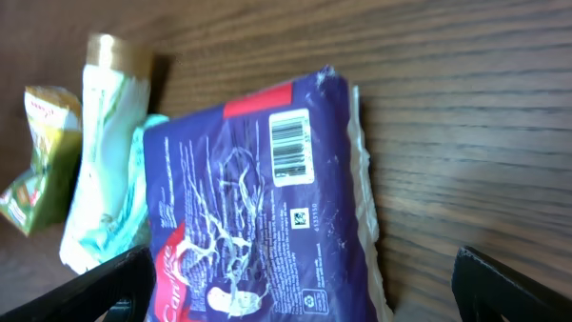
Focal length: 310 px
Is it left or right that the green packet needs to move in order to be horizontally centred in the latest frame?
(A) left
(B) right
B
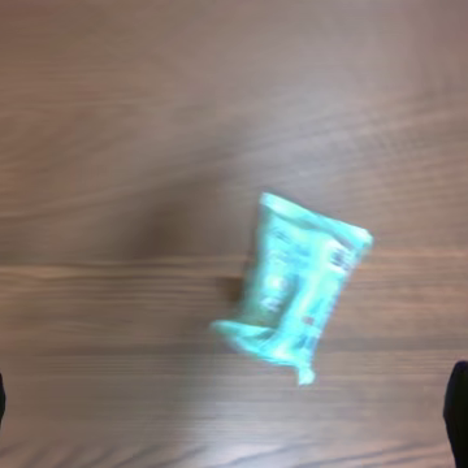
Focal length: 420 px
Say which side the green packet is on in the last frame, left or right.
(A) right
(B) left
A
